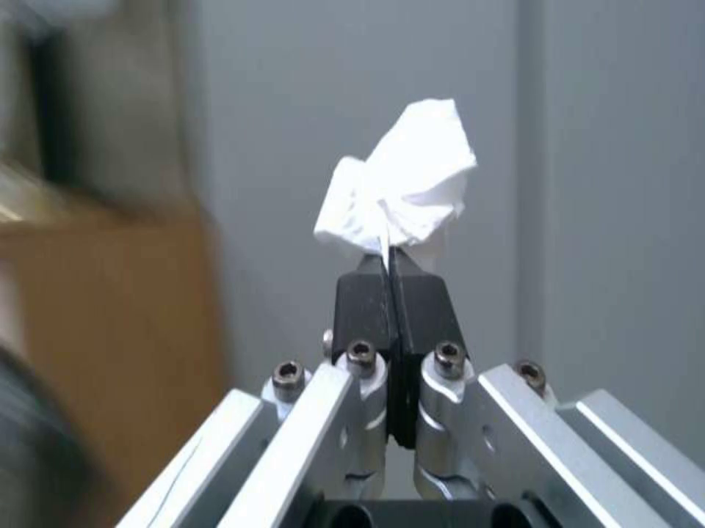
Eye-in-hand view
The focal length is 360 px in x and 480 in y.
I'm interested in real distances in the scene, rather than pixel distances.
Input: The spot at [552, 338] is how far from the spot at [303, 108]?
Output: 398 mm
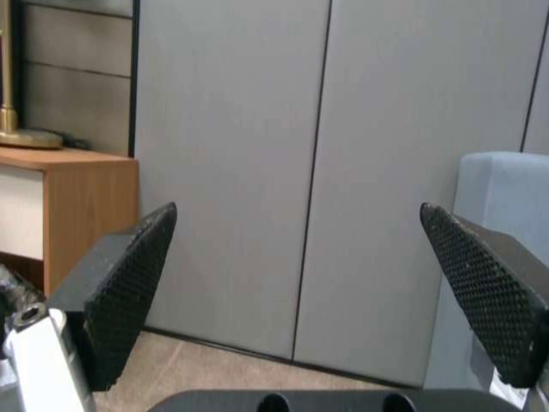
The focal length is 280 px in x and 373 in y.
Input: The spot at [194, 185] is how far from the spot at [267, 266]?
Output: 296 mm
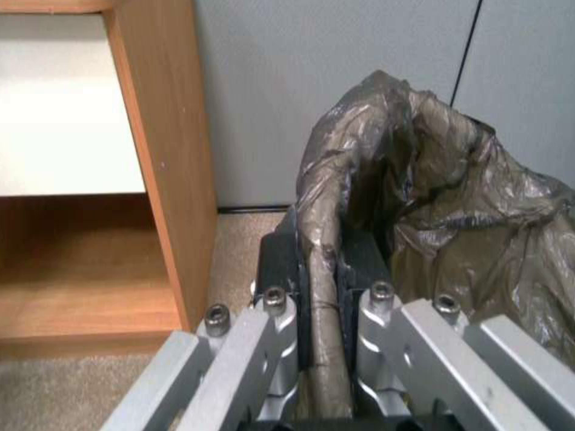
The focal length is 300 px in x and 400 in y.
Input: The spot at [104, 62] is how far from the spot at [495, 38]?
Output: 665 mm
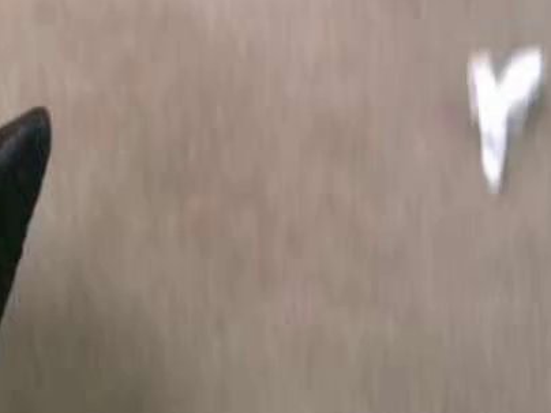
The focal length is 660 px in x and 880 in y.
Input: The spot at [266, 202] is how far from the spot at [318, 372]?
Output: 102 mm
